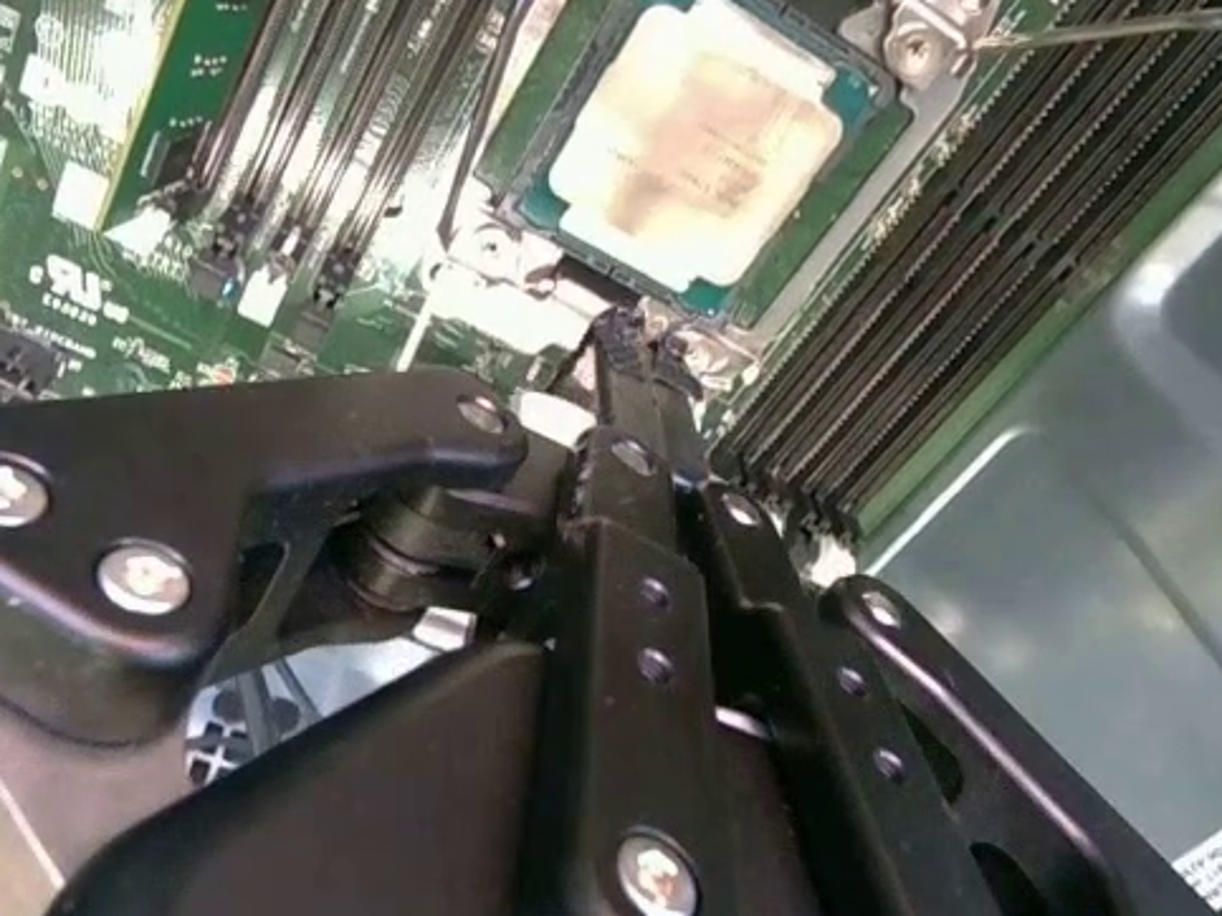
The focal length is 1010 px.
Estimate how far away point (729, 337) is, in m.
0.208
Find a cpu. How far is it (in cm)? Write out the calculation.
Position in the image: (699, 112)
Opposite edges: (625, 264), (770, 29)
Span in the image = sqrt((770 - 625)**2 + (264 - 29)**2) = 276 px
True span ~ 4.8 cm
Distance from the camera = focal length * true span / span in the image = 1010 * 4.8 / 276 = 17.6 cm
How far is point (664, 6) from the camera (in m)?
0.169
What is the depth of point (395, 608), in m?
0.109
